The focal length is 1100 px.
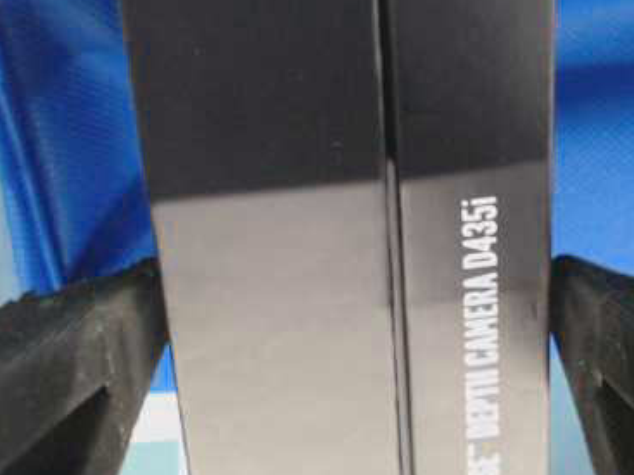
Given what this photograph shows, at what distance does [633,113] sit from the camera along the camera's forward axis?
0.768 ft

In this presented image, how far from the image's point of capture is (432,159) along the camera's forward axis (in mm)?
134

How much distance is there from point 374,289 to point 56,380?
0.138 ft

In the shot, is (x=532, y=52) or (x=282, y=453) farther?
(x=282, y=453)

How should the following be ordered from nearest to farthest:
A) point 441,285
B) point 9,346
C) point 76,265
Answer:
point 9,346, point 441,285, point 76,265

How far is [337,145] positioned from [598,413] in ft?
0.152

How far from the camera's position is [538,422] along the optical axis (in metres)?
0.155

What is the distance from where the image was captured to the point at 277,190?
135mm

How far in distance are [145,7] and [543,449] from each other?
0.274 feet

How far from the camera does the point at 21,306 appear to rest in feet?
0.446

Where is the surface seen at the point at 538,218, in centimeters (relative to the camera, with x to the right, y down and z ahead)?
(2.8, -0.2, 13.9)

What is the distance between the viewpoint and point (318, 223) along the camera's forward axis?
0.450 ft

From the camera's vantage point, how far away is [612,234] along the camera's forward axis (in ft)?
0.809

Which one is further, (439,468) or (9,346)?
(439,468)

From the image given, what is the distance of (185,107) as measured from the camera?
0.423ft

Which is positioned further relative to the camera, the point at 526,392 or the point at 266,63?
the point at 526,392

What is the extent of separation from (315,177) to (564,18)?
0.106 m

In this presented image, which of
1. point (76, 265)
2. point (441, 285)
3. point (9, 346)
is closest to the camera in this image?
point (9, 346)

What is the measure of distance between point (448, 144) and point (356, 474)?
51 mm

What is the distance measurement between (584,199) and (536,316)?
10.2cm

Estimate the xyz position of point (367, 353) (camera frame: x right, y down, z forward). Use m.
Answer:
(0.007, 0.015, 0.147)

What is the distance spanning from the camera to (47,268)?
220mm

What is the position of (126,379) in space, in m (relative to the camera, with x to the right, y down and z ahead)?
(-0.026, 0.020, 0.152)
